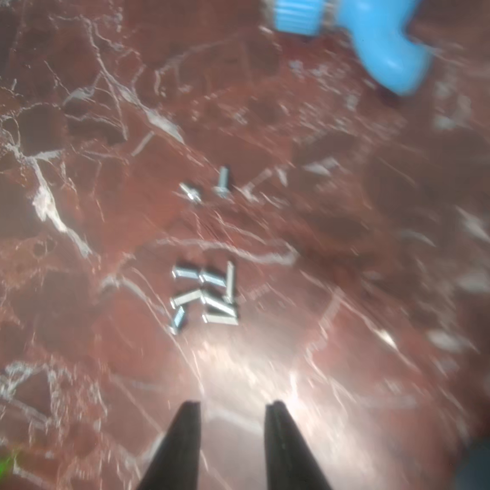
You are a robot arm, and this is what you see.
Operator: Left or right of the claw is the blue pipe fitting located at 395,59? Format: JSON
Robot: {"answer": "right"}
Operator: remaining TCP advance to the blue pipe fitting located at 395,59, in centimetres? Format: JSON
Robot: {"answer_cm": 9.2}
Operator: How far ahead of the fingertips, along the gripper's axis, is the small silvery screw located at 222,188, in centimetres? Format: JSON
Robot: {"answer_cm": 10.9}
